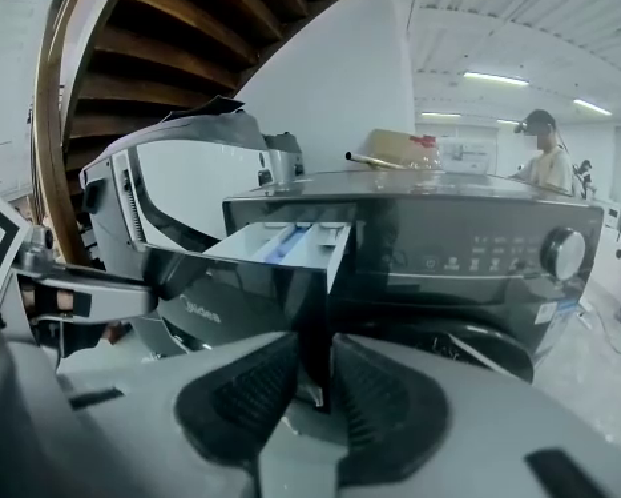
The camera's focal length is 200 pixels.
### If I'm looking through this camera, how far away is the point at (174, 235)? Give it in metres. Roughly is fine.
0.49 metres

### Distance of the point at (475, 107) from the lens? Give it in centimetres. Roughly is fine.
294 centimetres

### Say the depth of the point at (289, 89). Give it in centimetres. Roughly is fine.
128 centimetres

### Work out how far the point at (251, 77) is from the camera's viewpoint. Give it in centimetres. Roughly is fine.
126 centimetres

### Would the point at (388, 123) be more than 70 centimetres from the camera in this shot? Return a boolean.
True

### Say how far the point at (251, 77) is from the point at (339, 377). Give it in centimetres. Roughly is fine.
190 centimetres

